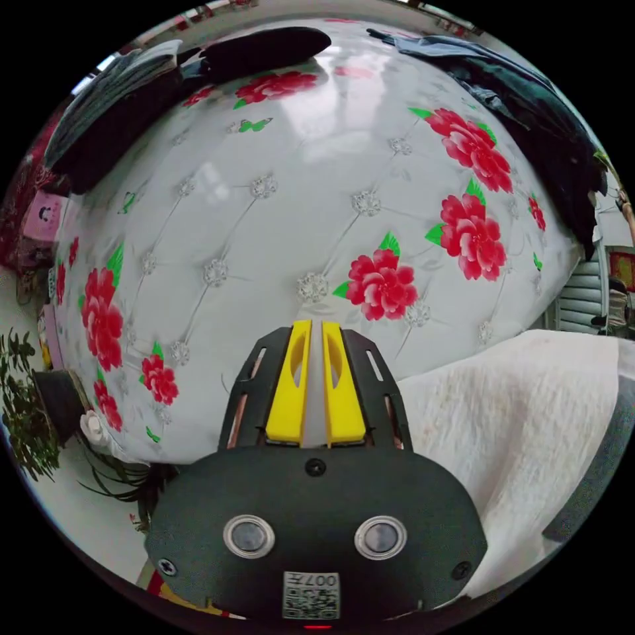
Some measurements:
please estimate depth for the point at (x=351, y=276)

~191 millimeters

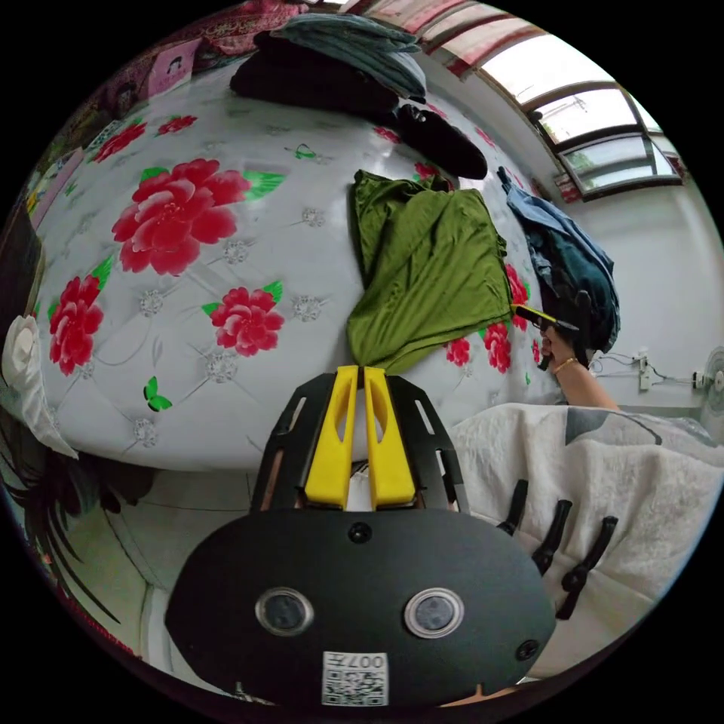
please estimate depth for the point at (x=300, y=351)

~233 millimeters

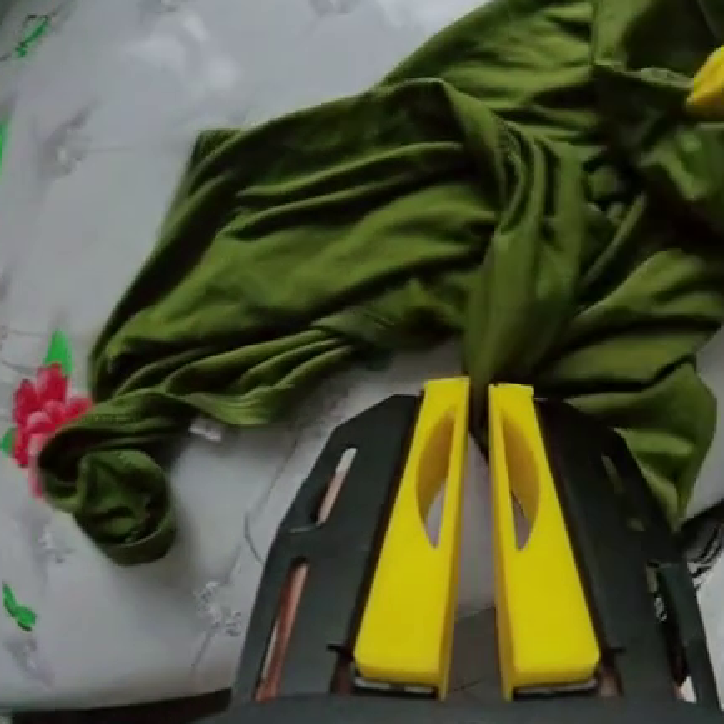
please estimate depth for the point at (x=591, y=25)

~180 millimeters

